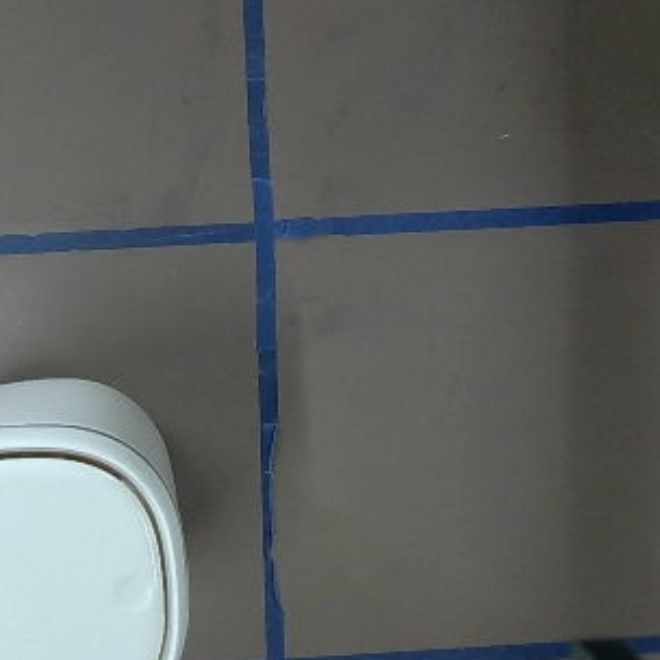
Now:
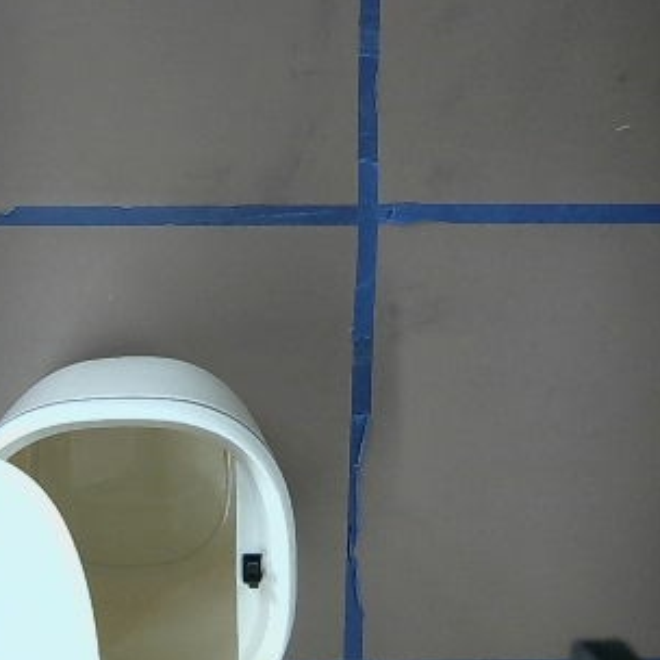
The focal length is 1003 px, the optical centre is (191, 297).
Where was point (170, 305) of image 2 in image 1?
[79, 327]
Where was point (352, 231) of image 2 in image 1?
[250, 247]
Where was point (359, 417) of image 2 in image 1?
[268, 425]
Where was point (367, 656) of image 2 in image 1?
[290, 653]
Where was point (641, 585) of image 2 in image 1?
[549, 572]
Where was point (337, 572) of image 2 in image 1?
[256, 574]
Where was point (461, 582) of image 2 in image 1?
[376, 578]
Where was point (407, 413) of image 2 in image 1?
[313, 419]
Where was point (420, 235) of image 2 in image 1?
[315, 248]
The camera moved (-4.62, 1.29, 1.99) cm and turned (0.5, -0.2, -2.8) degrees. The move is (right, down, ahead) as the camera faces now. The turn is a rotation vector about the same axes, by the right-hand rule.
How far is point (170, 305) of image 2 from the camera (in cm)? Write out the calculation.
In image 1: (79, 327)
Lens distortion: small
Without the rotation = (79, 327) rotated by (-0.5, 0.2, 2.8) degrees = (81, 330)
Shift in x = 81 - 170 = -89 px
Pixels from centre = 81 - 191 = -110 px
Depth = (focal length * move right - pixels from centre * move ahead) / shift = (1003 * (-4.62) - (-110) * 1.99) / (-89) = (-4633.86 - (-218.9)) / (-89) = -4414.96 / (-89) = 49.6 cm
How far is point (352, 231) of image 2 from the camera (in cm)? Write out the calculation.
In image 1: (250, 247)
Lens distortion: small
Without the rotation = (250, 247) rotated by (-0.5, 0.2, 2.8) degrees = (256, 259)
Shift in x = 256 - 352 = -96 px
Pixels from centre = 256 - 191 = 65 px
Depth = (focal length * move right - pixels from centre * move ahead) / shift = (1003 * (-4.62) - 65 * 1.99) / (-96) = (-4633.86 - 129.35) / (-96) = -4763.21 / (-96) = 49.6 cm
